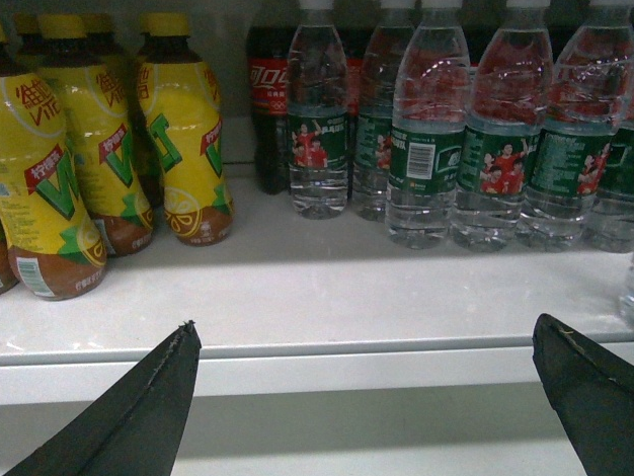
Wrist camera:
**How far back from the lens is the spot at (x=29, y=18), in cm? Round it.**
About 33 cm

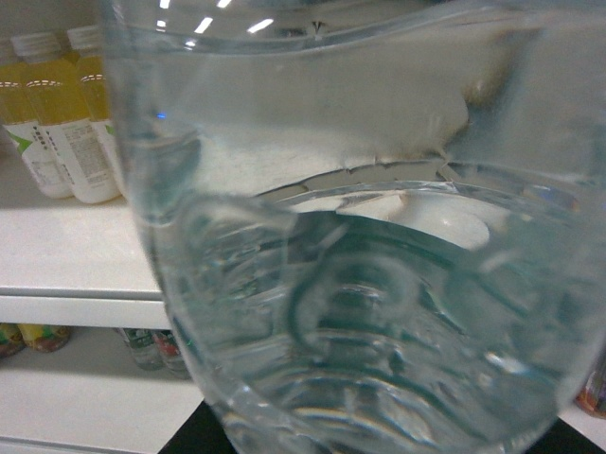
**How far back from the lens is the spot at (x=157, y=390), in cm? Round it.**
About 58 cm

